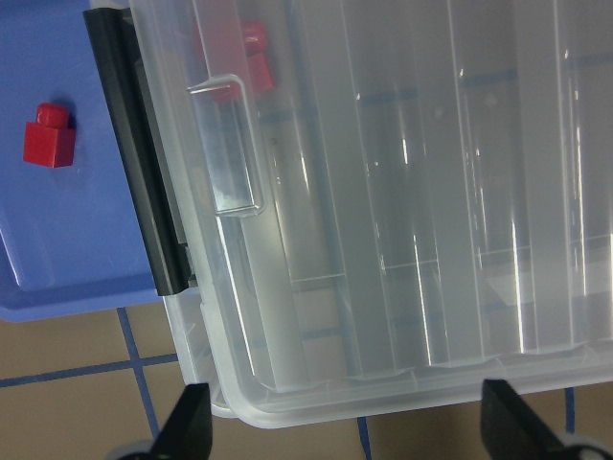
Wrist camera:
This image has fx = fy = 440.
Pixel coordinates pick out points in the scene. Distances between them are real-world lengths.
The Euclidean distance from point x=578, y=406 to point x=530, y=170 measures 35.9 centimetres.
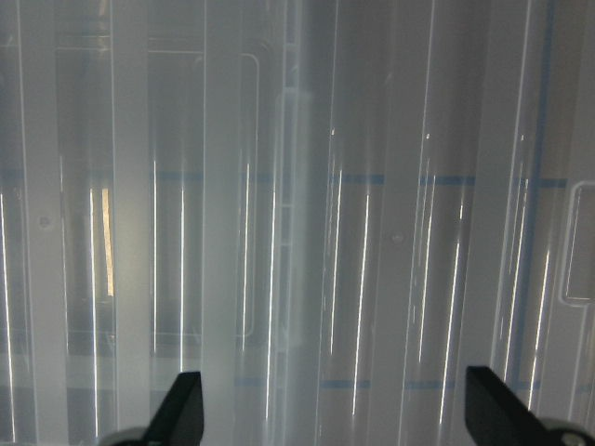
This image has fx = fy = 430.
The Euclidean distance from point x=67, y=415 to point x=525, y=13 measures 67.3 centimetres.
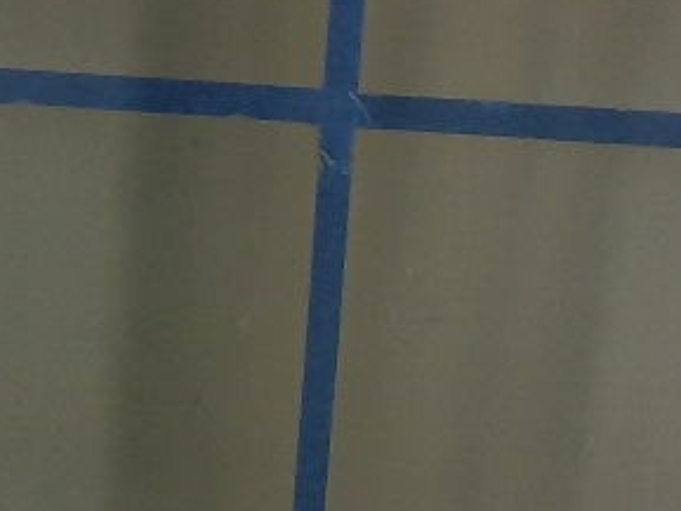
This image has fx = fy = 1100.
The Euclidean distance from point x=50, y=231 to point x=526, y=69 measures 14.4 centimetres.
